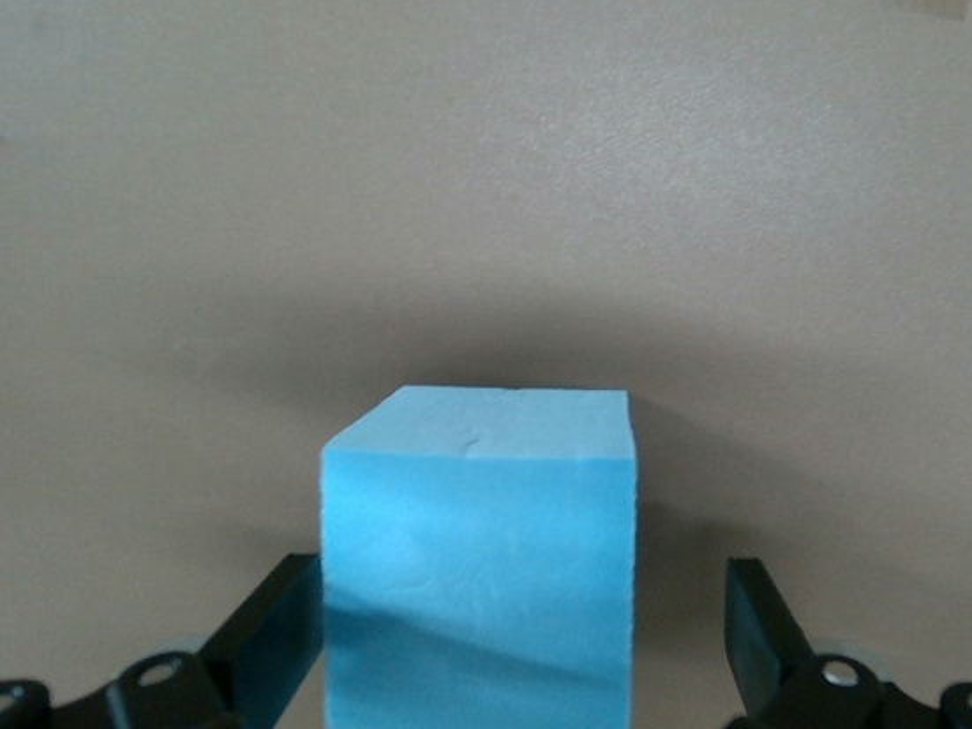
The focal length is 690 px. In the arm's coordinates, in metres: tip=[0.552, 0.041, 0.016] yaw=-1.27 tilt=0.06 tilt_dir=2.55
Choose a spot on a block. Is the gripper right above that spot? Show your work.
Block: pixel (477, 571)
Spot straight below the gripper: (527, 571)
Error right in the picture: about -0.005 m
Error up in the picture: about 0.019 m
Picture right, in the arm's axes = (cos(yaw), sin(yaw)) = (cos(-1.27), sin(-1.27)) = (0.296, -0.955)
Picture up, in the arm's axes = (-sin(yaw), cos(yaw)) = (0.955, 0.296)
Move = error right * picture right + error up * picture up = -0.005 * (0.296, -0.955) + 0.019 * (0.955, 0.296) = (0.017, 0.010) m
Target = tip + move = (0.552, 0.041) + (0.017, 0.010) = (0.569, 0.051) m
Length of the move = sqrt(0.017^2 + 0.010^2) = 0.01972 m
Lined up (within 0.02 m)? 0.01972 < 0.02, so yes
